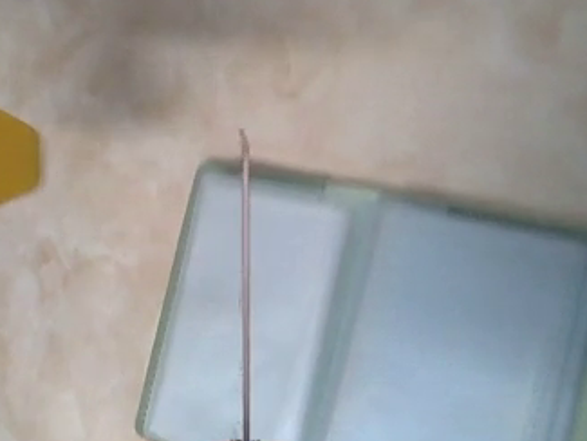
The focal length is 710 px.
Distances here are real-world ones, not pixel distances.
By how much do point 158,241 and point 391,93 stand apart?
0.109 m

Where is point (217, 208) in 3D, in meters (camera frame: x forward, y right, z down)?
(0.253, -0.027, -0.004)

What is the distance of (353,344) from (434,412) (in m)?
0.031

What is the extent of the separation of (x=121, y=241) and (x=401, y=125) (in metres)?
0.129

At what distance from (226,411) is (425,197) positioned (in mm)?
95

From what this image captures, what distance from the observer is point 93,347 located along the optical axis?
11.41 inches

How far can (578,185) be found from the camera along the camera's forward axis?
18.9cm

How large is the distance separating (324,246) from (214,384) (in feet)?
0.201

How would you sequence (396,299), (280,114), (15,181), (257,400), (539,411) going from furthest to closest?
1. (280,114)
2. (257,400)
3. (396,299)
4. (539,411)
5. (15,181)

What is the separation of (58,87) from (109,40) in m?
0.038

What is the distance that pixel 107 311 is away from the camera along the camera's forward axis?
0.288m

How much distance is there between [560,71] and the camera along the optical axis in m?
0.196

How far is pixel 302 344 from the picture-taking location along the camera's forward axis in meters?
0.222

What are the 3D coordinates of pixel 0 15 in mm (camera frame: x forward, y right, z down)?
(372, -158, -111)

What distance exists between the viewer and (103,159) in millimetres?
303

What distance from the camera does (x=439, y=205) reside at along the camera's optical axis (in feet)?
0.690

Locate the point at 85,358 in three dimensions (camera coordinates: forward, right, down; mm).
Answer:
(291, -87, 58)

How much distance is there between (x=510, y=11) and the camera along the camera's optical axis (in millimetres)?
206

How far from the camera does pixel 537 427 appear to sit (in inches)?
7.04

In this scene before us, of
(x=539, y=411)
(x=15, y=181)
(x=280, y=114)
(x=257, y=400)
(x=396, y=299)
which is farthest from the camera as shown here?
(x=280, y=114)

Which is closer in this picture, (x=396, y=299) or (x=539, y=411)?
(x=539, y=411)

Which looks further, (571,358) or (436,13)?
(436,13)

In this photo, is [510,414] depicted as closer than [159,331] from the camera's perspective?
Yes
